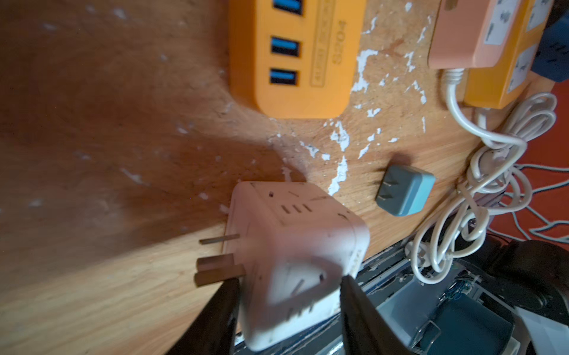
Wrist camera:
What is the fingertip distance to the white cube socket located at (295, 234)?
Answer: The gap is 3.3 cm.
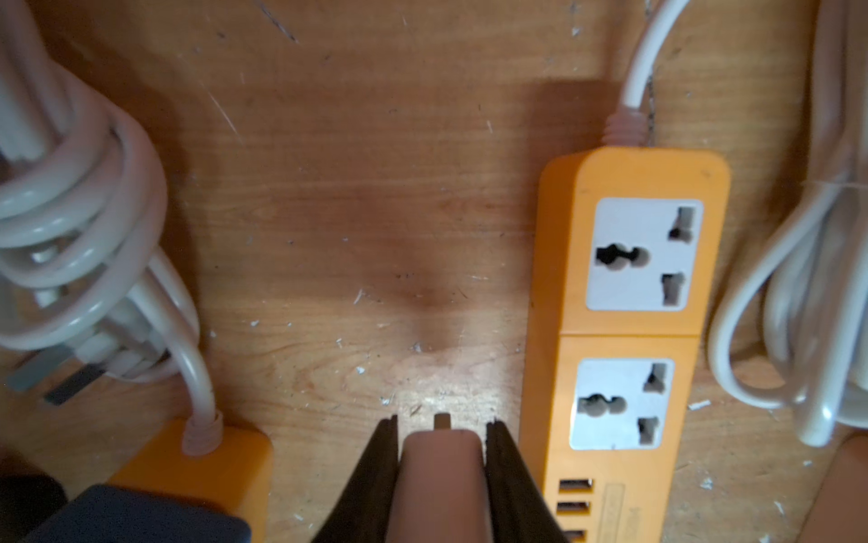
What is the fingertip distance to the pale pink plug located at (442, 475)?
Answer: The gap is 2.3 cm.
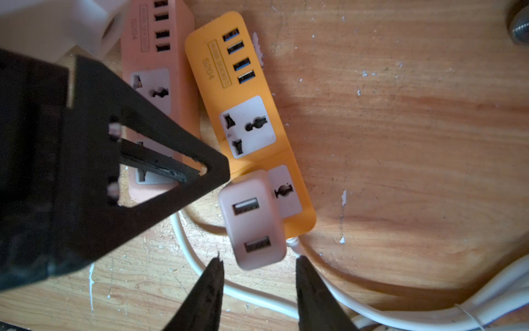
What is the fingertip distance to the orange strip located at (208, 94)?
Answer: The gap is 11.3 cm.
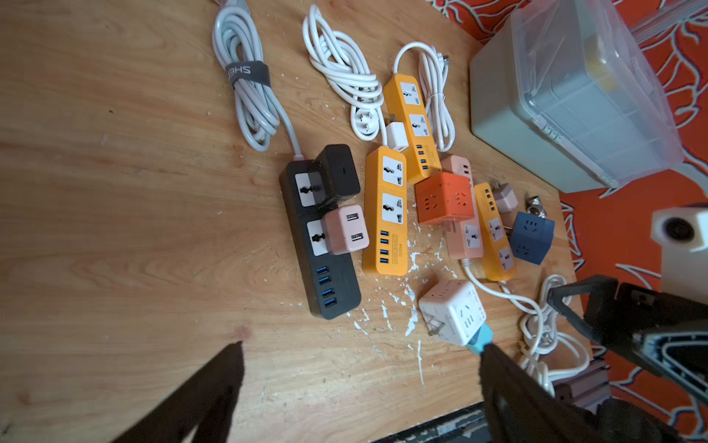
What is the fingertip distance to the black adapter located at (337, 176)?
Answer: The gap is 15.9 cm.
